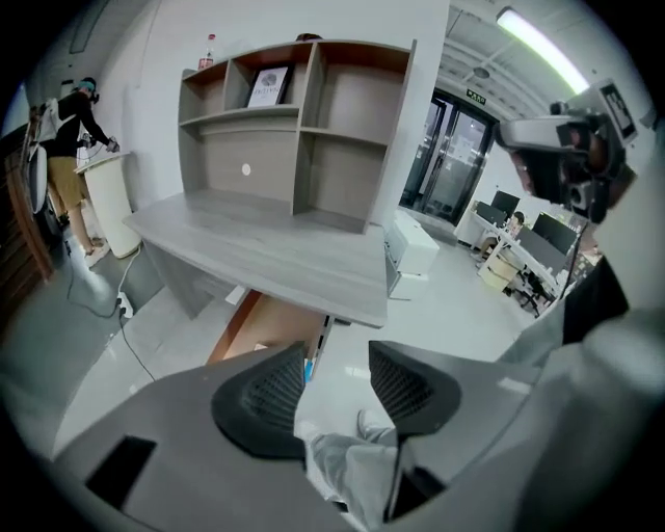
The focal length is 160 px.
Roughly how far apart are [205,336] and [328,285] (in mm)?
1016

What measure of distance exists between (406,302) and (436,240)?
214.4 cm

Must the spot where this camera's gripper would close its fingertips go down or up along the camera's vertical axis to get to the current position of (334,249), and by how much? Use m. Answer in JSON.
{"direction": "up", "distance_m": 0.093}

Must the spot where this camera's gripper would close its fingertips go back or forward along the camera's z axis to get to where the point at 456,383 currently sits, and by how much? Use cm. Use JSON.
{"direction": "back", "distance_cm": 7.4}

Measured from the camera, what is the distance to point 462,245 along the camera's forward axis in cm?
290.2

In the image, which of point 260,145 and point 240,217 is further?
point 260,145

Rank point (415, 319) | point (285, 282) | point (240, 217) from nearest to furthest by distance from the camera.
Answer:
point (285, 282), point (240, 217), point (415, 319)

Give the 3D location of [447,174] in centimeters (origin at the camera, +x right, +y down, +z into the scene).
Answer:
(215.0, -175.2, 236.9)

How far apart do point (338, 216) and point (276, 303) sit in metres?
0.39

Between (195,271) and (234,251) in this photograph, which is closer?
(234,251)

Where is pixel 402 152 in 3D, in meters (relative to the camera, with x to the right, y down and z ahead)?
(0.229, -0.383, 0.438)

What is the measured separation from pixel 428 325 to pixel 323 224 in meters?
1.22

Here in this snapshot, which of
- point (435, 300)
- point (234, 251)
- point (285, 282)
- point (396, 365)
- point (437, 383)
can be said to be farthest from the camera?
point (435, 300)

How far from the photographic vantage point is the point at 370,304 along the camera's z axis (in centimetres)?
27.3

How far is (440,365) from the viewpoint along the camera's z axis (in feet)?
0.16

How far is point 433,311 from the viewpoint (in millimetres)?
1286

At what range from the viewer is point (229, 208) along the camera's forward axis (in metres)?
0.50

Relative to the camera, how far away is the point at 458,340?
3.500 ft

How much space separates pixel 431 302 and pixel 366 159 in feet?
4.67

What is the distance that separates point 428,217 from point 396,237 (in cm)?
225.7

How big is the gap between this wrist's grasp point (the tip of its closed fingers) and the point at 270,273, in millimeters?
225

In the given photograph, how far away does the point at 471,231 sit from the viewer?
2635 millimetres

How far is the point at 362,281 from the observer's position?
321 mm

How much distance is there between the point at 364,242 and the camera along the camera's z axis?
0.46 meters

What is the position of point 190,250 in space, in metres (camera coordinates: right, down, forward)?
(-0.334, -0.034, 0.289)

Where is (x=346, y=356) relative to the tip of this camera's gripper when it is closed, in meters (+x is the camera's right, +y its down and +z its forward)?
(0.064, 0.506, 0.768)
